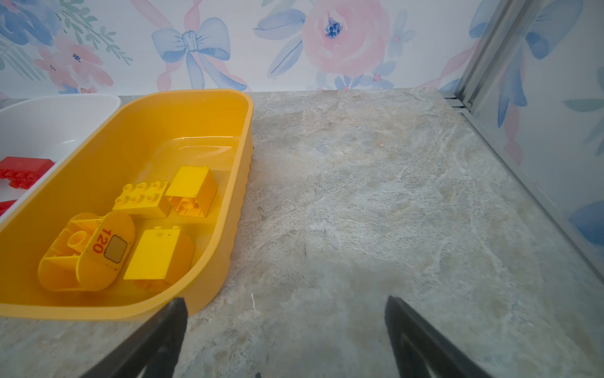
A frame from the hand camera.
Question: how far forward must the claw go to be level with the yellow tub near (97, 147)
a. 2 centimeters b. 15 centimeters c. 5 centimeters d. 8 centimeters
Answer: b

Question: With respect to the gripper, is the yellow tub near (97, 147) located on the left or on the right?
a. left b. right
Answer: a

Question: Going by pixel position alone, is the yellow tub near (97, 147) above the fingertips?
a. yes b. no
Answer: a

